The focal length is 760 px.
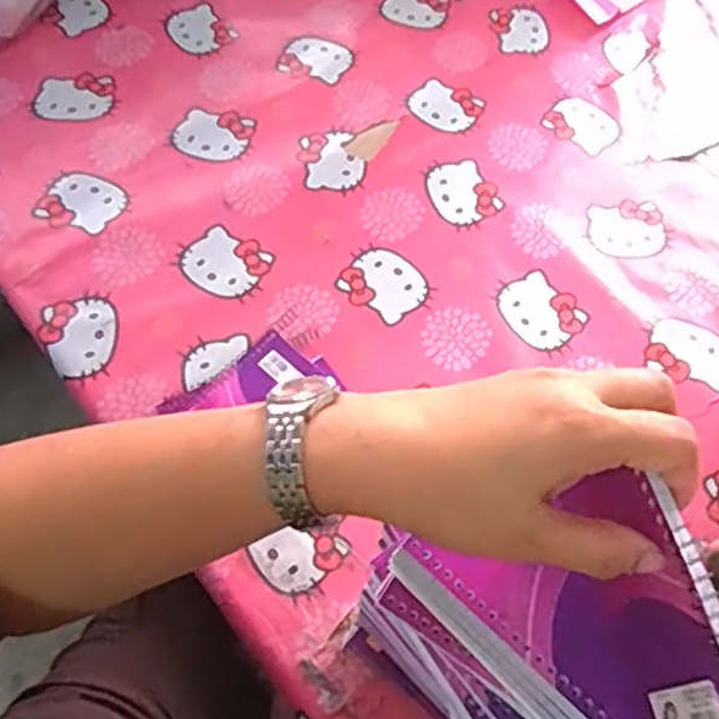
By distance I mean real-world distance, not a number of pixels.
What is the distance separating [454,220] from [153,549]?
0.53 metres

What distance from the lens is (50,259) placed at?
2.329ft

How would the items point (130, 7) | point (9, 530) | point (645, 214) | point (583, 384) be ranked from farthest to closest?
1. point (130, 7)
2. point (645, 214)
3. point (9, 530)
4. point (583, 384)

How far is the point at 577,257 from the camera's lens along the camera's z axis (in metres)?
0.76

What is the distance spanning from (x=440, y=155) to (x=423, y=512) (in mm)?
599

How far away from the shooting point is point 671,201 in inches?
31.56

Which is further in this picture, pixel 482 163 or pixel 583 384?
pixel 482 163

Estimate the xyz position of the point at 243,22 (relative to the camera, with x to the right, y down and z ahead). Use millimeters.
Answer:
(-137, -400, 879)

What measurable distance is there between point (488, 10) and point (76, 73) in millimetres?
495

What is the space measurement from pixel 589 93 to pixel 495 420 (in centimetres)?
71.1

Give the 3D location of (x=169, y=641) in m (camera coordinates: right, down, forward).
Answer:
(-0.158, 0.233, 0.637)

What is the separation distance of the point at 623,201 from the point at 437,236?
0.21 meters

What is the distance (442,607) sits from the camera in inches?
14.33

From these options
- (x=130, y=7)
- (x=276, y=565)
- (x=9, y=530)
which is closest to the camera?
(x=9, y=530)

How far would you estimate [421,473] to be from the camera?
10.70 inches

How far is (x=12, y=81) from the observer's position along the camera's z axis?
81.5cm

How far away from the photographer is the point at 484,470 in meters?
0.27

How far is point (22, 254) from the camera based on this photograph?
2.347 feet

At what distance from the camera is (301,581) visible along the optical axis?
1.962 ft

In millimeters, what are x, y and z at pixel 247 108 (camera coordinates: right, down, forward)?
(-123, -277, 820)

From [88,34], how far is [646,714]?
0.86m

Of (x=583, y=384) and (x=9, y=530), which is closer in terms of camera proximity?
(x=583, y=384)

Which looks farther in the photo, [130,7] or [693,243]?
[130,7]
